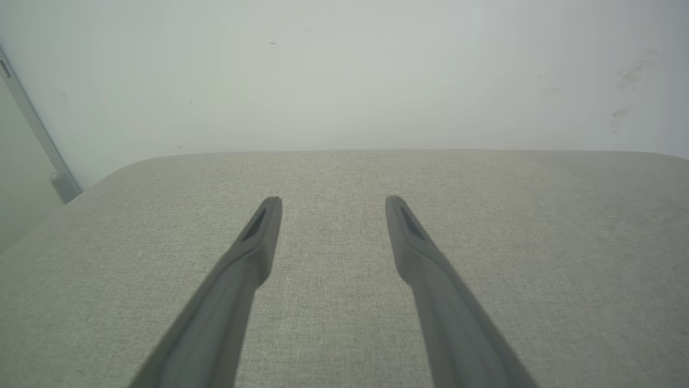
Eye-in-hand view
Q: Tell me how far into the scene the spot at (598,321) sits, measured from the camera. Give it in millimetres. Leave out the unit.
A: 194
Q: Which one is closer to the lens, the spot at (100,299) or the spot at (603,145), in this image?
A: spot at (100,299)
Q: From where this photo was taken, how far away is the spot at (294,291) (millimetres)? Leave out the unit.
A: 221
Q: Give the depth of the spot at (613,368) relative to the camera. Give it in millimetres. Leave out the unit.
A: 169
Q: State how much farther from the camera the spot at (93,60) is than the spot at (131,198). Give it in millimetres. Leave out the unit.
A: 218
